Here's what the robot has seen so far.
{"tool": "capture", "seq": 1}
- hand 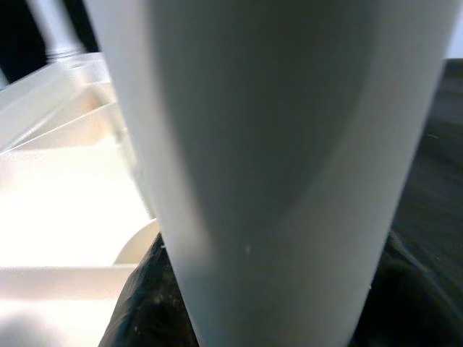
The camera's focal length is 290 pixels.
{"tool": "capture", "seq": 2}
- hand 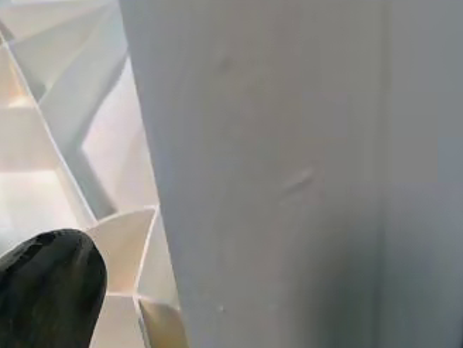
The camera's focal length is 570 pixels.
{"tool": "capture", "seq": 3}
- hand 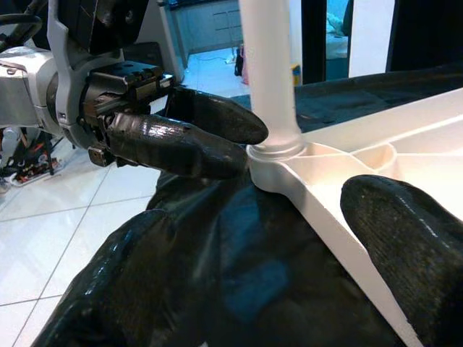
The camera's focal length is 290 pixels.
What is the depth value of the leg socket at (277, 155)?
The leg socket at (277, 155) sits about 261 mm away.
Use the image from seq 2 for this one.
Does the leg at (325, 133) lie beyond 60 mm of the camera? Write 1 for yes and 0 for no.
0
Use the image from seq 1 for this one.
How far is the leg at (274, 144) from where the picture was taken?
I'd estimate 51 mm.
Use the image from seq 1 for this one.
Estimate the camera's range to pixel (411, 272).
The camera is 61 mm from pixel (411, 272).
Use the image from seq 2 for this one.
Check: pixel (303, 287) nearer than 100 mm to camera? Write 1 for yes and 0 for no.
1
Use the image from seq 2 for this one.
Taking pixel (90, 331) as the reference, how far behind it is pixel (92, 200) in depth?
Estimated 135 mm.
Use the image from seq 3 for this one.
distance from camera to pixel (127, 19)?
I'd say 160 mm.
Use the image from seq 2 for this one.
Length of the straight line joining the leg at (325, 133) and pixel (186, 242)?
Somewhere around 21 mm.
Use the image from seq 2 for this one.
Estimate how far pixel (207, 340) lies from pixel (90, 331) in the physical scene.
Just about 33 mm.
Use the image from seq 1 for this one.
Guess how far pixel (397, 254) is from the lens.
Its depth is about 65 mm.
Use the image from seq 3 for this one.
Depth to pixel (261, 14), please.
The camera is 216 mm from pixel (261, 14).
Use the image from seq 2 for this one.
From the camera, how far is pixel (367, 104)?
I'd estimate 53 mm.
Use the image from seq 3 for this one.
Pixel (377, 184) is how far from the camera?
Roughly 86 mm.
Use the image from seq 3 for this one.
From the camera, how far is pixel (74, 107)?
Somewhere near 168 mm.
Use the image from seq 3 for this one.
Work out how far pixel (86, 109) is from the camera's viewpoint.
The camera is 166 mm from pixel (86, 109).
